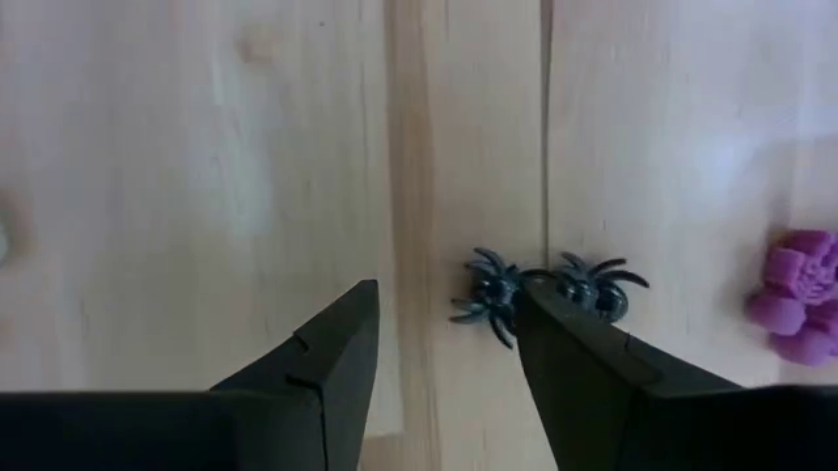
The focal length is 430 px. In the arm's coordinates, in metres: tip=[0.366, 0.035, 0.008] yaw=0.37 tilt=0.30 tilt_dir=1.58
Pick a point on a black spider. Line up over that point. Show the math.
Black spider: at (487, 295)
Going straight down, the gripper lands at: (448, 294)
Gap right in the picture ≈ 0.011 m
Gap up in the picture ≈ 0.000 m
Picture right, in the arm's axes = (cos(yaw), sin(yaw)) = (cos(0.37), sin(0.37)) = (0.932, 0.362)
Picture up, in the arm's axes = (-sin(yaw), cos(yaw)) = (-0.362, 0.932)
Move = gap right × picture right + gap up × picture up = 0.011 × (0.932, 0.362) + 0.000 × (-0.362, 0.932) = (0.010, 0.004) m
Goal = tip + move = (0.366, 0.035) + (0.010, 0.004) = (0.376, 0.039) m
Distance to move = √(0.010² + 0.004²) = 0.011 m
Already lined up (within 0.02 m)? 0.011 < 0.02, so yes
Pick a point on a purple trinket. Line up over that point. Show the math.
Purple trinket: at (792, 300)
Going straight down, the gripper lands at: (448, 294)
Gap right in the picture ≈ 0.107 m
Gap up in the picture ≈ -0.003 m
Picture right, in the arm's axes = (cos(yaw), sin(yaw)) = (cos(0.37), sin(0.37)) = (0.932, 0.362)
Picture up, in the arm's axes = (-sin(yaw), cos(yaw)) = (-0.362, 0.932)
Move = gap right × picture right + gap up × picture up = 0.107 × (0.932, 0.362) + (-0.003) × (-0.362, 0.932) = (0.101, 0.036) m
Goal = tip + move = (0.366, 0.035) + (0.101, 0.036) = (0.467, 0.071) m
Distance to move = √(0.101² + 0.036²) = 0.107 m
Already lined up (within 0.02 m)? 0.107 ≥ 0.02, so no
